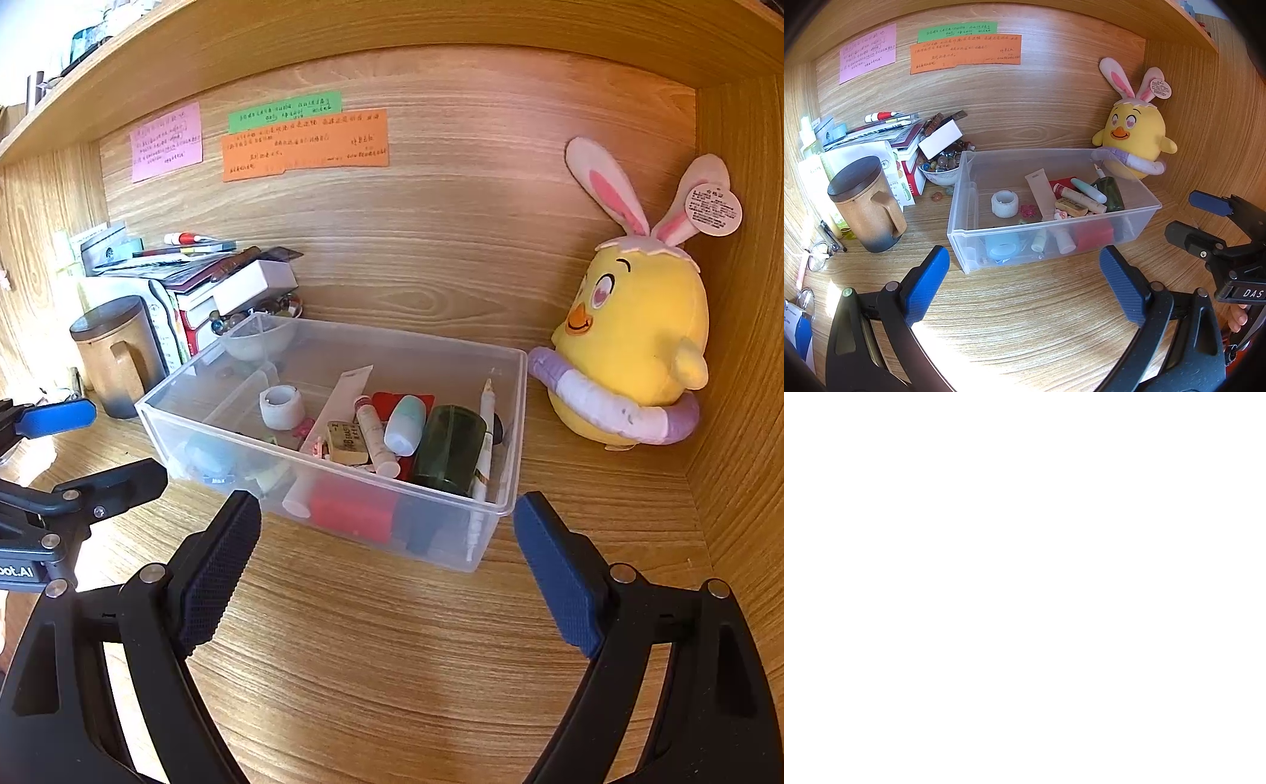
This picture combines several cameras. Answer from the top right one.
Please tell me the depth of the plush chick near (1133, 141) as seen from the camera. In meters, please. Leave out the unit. 0.301
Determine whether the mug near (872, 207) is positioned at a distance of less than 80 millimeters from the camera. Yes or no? No
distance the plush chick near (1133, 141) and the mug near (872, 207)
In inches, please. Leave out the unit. 17.0
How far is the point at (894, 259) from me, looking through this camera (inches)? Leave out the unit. 7.9
